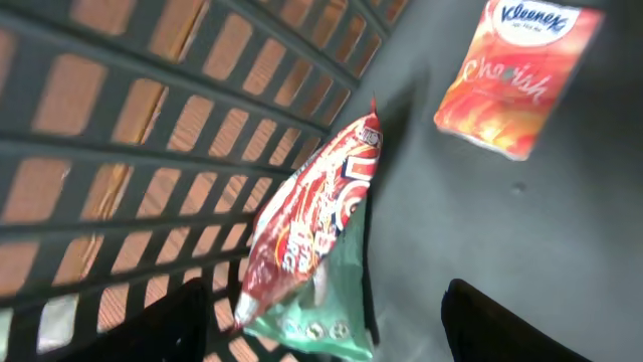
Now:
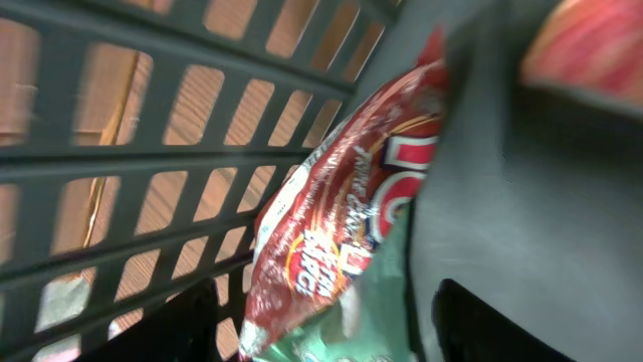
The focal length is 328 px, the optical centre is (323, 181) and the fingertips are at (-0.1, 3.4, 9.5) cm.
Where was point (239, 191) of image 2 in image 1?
[245, 194]
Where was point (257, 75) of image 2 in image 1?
[267, 117]
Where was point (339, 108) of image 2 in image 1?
[318, 142]
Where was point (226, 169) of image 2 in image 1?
[239, 176]
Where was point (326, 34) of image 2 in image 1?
[311, 93]
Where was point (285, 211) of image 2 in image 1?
[278, 208]
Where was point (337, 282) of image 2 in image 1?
[311, 260]
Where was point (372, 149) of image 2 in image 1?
[336, 165]
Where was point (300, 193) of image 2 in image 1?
[289, 195]
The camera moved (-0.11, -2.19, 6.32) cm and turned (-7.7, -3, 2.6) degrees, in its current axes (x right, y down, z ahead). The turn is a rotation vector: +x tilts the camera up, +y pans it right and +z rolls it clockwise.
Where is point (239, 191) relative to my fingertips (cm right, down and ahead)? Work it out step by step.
In image 1: (245, 194)
Lens distortion: small
Without the rotation = (245, 194) rotated by (7.7, 3, -2.6) degrees = (262, 153)
Parallax in y = 153 - 191 = -38 px
Pixels from centre = 153 - 181 = -28 px
Depth = (focal length * move down - pixels from centre * move ahead) / parallax = (328 * (-2.19) - (-28) * 6.32) / (-38) = (-718.32 - (-176.96)) / (-38) = -541.36 / (-38) = 14.2 cm
Right of the camera = (x - centre x) * depth / focal length = (239 - 323) * 14.2 / 328 = -3.6 cm
Down from the camera = (y - centre y) * depth / focal length = (191 - 181) * 14.2 / 328 = 0.4 cm
Offset = (right, down, depth) - fingertips = (-3.6, 0.4, 14.2) - (-0.1, 3.4, 9.5) = (-3.5, -3.0, 4.7) cm
Between the fingers? no
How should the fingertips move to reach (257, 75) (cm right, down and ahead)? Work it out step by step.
In image 1: (267, 117)
Lens distortion: small
Without the rotation = (267, 117) rotated by (7.7, 3, -2.6) degrees = (279, 73)
Parallax in x = 279 - 257 = 22 px
Pixels from centre = 279 - 323 = -44 px
Depth = (focal length * move right - pixels from centre * move ahead) / parallax = (328 * (-0.11) - (-44) * 6.32) / 22 = (-36.08 - (-278.08)) / 22 = 242 / 22 = 11.0 cm
Right of the camera = (x - centre x) * depth / focal length = (257 - 323) * 11.0 / 328 = -2.2 cm
Down from the camera = (y - centre y) * depth / focal length = (75 - 181) * 11.0 / 328 = -3.6 cm
Offset = (right, down, depth) - fingertips = (-2.2, -3.6, 11.0) - (-0.1, 3.4, 9.5) = (-2.1, -7.0, 1.5) cm
Between the fingers? no
